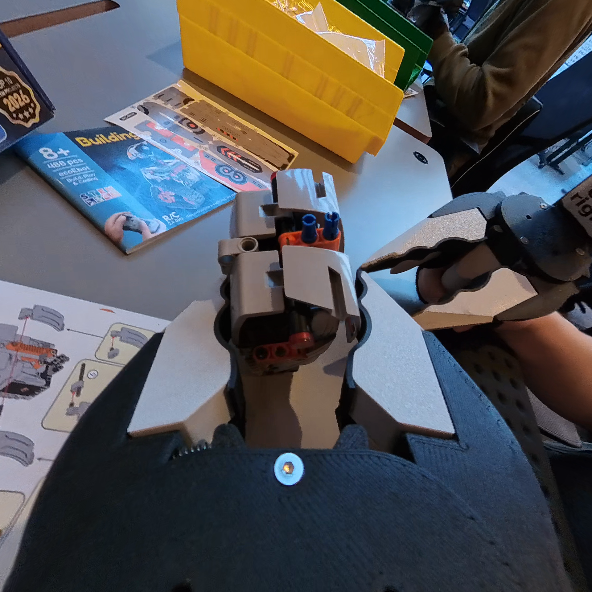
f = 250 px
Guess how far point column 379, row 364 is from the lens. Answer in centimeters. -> 7.7 centimeters
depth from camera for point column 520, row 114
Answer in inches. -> 33.2 inches
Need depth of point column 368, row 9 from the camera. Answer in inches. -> 19.5 inches
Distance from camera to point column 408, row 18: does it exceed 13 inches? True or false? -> True
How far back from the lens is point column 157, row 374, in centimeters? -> 7.5 centimeters
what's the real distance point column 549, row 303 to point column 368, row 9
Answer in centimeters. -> 66.6 centimeters
